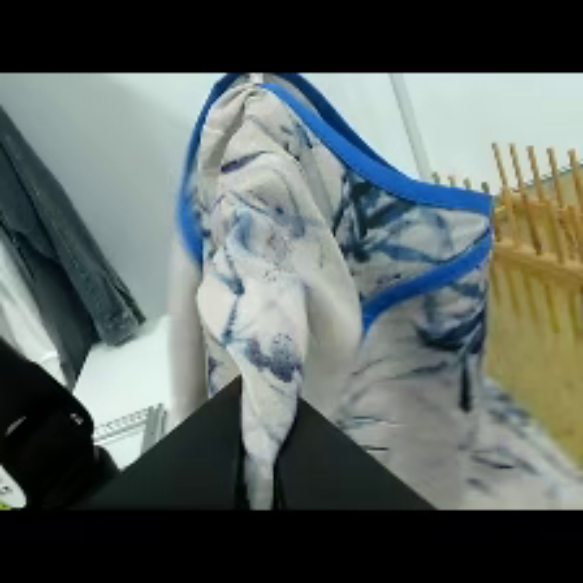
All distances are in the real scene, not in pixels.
Going straight from point (63,324) to point (131,214) covers 25.9cm.
When point (108,389) and point (63,324) are compared by distance to the camera, the closer is point (108,389).
The distance from the camera to point (35,136) is 92.2cm.
Point (29,303) lies at roughly 105.8cm from the camera.
